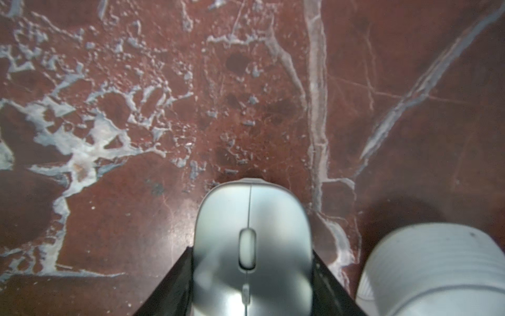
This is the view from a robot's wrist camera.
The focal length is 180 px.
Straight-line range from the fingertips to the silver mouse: 22 mm.
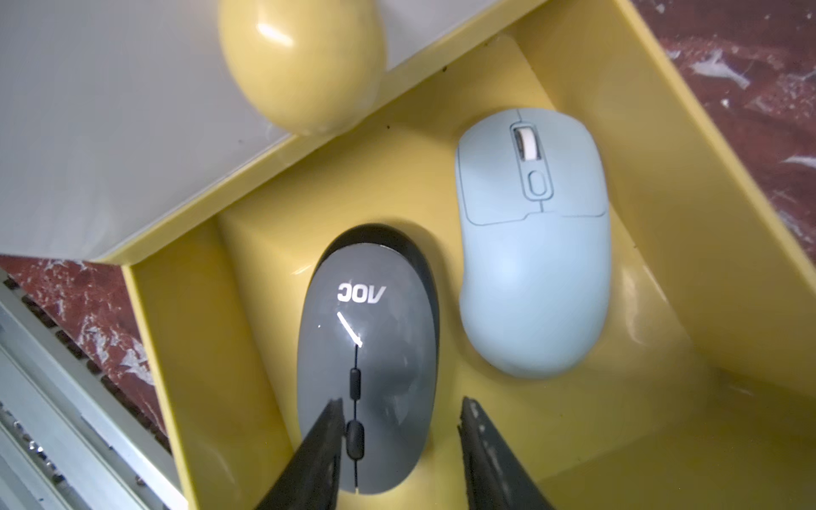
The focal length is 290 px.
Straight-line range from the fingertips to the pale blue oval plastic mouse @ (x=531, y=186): 90 mm.
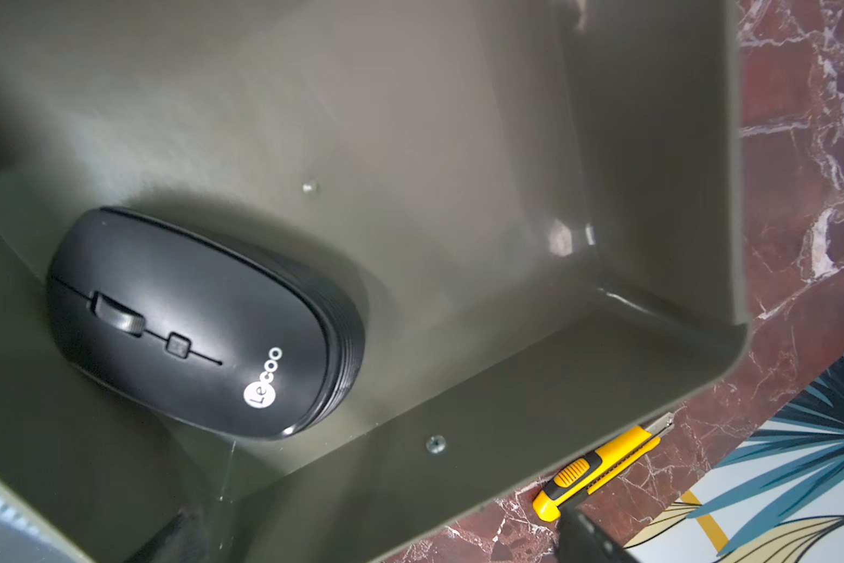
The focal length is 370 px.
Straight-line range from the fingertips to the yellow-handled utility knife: 348 mm.
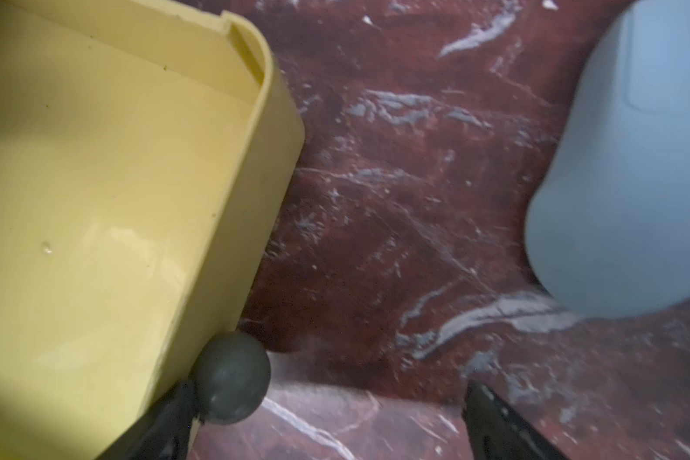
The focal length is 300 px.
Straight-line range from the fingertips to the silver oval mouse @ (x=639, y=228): 110 mm.
